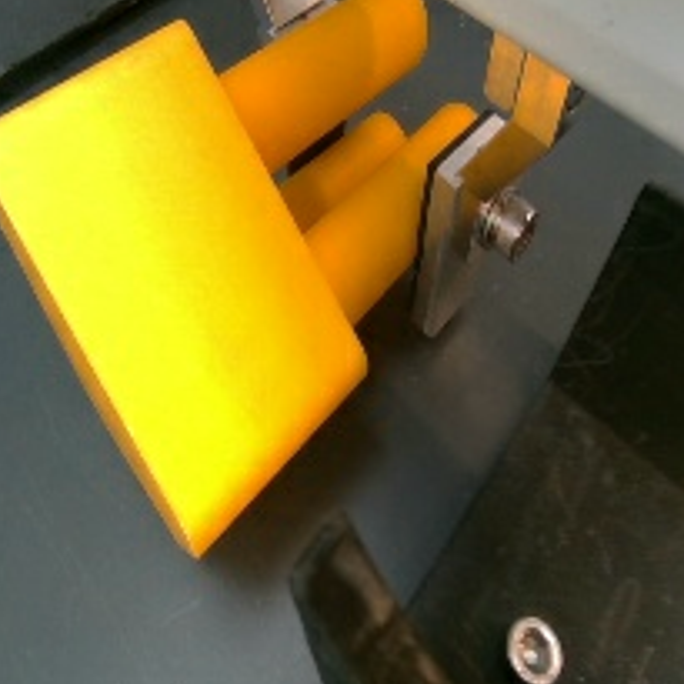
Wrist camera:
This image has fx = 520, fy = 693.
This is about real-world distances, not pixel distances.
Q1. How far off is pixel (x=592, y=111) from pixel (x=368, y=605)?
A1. 7.0 inches

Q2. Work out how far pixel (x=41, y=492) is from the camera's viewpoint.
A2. 5.1 inches

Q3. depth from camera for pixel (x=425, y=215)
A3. 4.7 inches

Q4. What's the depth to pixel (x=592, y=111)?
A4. 7.2 inches

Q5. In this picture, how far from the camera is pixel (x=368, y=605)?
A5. 1.8 inches

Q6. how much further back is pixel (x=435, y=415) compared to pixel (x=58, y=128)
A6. 1.8 inches

